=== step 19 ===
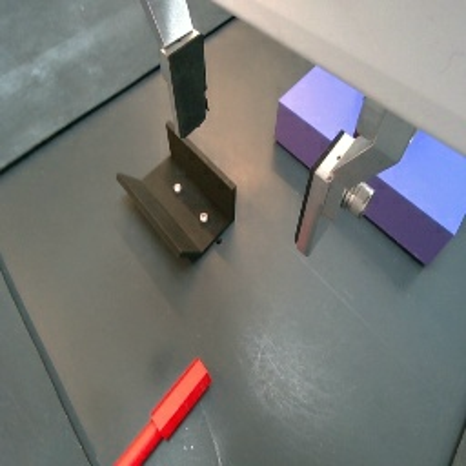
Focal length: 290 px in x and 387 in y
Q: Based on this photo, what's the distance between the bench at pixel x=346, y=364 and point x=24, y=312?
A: From the bench at pixel x=346, y=364 to point x=24, y=312 it is 13.5 inches.
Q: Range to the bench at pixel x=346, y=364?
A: The bench at pixel x=346, y=364 sits 11.1 inches from the camera.
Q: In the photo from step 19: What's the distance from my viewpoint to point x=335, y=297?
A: The camera sees point x=335, y=297 at a depth of 12.3 inches.
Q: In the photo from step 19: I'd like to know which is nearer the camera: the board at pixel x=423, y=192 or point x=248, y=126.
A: Of the board at pixel x=423, y=192 and point x=248, y=126, the shallower in depth is the board at pixel x=423, y=192.
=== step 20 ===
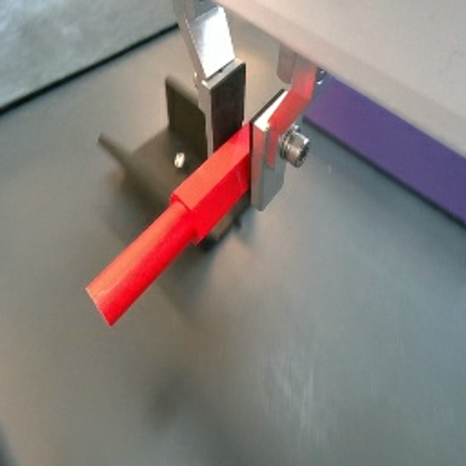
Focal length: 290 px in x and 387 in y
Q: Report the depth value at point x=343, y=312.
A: The range from the camera to point x=343, y=312 is 8.7 inches.
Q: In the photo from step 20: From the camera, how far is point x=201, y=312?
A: Point x=201, y=312 appears at a camera distance of 8.5 inches.
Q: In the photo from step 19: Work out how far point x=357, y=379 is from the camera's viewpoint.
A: Point x=357, y=379 lies at roughly 10.9 inches from the camera.
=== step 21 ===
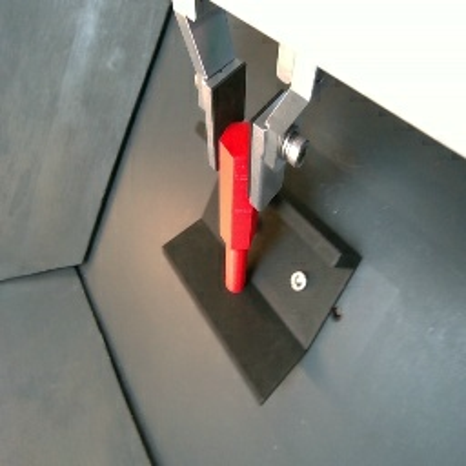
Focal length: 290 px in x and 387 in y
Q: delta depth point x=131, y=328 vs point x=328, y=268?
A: Along the optical axis, point x=131, y=328 is offset behind point x=328, y=268 by 5.2 inches.
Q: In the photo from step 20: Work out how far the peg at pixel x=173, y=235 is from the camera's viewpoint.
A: Looking through the camera, the peg at pixel x=173, y=235 is about 5.2 inches away.
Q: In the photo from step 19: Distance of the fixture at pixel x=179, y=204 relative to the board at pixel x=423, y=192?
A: The distance of the board at pixel x=423, y=192 from the fixture at pixel x=179, y=204 is about 11.0 inches.
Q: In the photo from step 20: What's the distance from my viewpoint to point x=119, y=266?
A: From where the picture was taken, point x=119, y=266 is about 4.8 inches away.
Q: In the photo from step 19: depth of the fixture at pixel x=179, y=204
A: The fixture at pixel x=179, y=204 sits 14.2 inches from the camera.
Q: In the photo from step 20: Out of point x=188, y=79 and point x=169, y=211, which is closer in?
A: In the comparison between point x=188, y=79 and point x=169, y=211, the closer to the camera is point x=169, y=211.
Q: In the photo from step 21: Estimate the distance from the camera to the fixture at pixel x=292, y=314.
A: The fixture at pixel x=292, y=314 appears at a camera distance of 7.6 inches.
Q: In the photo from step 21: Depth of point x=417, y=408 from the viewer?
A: Point x=417, y=408 appears at a camera distance of 6.1 inches.
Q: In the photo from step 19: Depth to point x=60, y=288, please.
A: Point x=60, y=288 is at a depth of 12.5 inches.
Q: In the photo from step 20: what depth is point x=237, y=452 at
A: The distance from the camera to point x=237, y=452 is 6.8 inches.
